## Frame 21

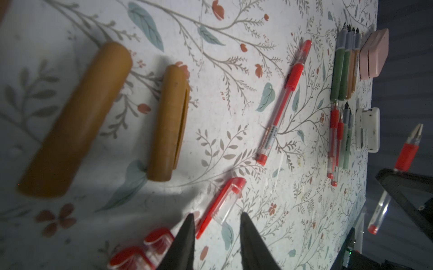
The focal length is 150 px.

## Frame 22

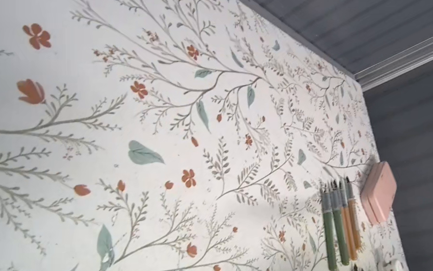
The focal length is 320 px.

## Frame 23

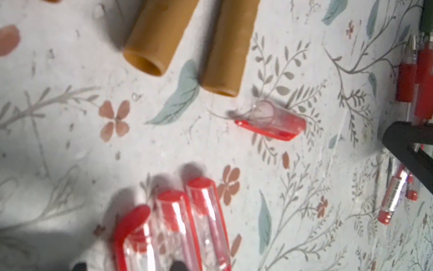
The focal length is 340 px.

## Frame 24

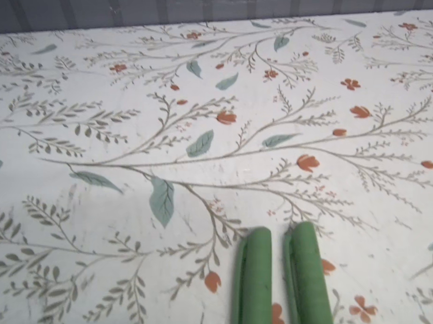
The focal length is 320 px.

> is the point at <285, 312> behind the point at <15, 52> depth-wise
no
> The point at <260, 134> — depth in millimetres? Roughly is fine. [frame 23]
153 millimetres
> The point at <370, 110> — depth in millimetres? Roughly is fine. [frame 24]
249 millimetres
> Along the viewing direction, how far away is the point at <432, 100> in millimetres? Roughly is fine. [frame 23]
371 millimetres
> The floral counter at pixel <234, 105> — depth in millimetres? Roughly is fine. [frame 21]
121 millimetres
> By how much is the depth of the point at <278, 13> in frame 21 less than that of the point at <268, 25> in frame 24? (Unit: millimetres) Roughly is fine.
223 millimetres
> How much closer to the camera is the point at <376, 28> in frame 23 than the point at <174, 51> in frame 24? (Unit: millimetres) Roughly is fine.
75 millimetres
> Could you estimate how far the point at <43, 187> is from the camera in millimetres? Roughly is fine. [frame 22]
219 millimetres
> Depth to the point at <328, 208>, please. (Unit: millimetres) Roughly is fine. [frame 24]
182 millimetres
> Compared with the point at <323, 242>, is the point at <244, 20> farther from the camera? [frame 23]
no
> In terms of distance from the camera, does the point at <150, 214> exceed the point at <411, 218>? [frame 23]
no
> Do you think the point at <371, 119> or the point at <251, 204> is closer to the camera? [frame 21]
the point at <251, 204>
